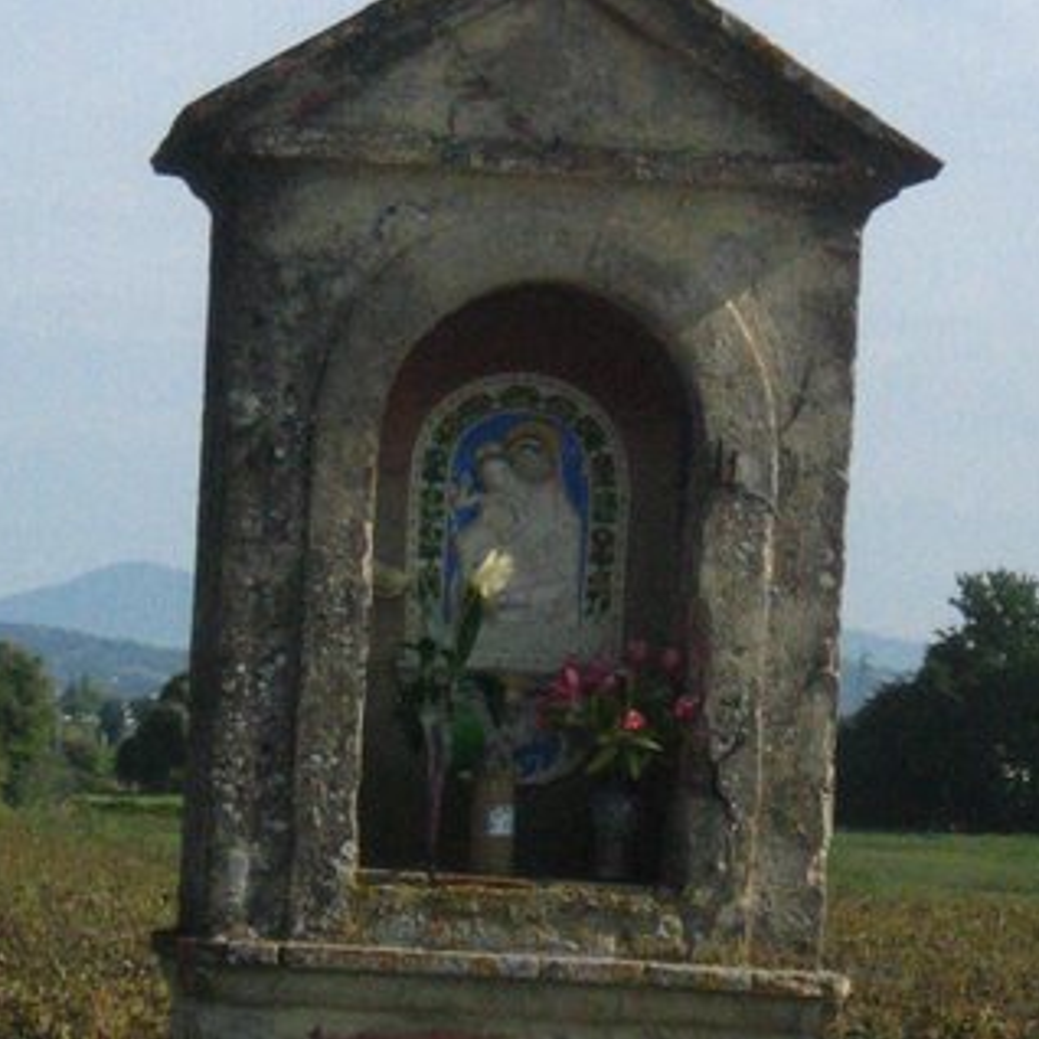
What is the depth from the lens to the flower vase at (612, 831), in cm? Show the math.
Edges: (618, 778), (609, 883)
Real size parallel to the image plane ≈ 23.2 cm
Size in the image = √((618 - 609)² + (883 - 778)²) = 105 px
Focal length ≈ 3500 px
Distance from the camera = focal length × real size / size in the image = 3500 × 23.2 / 105 = 773.3 cm
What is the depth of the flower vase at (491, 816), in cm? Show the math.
Edges: (494, 767), (490, 878)
Real size parallel to the image plane ≈ 24.3 cm
Size in the image = √((494 - 490)² + (878 - 767)²) = 111 px
Distance from the camera = focal length × real size / size in the image = 3500 × 24.3 / 111 = 766.2 cm
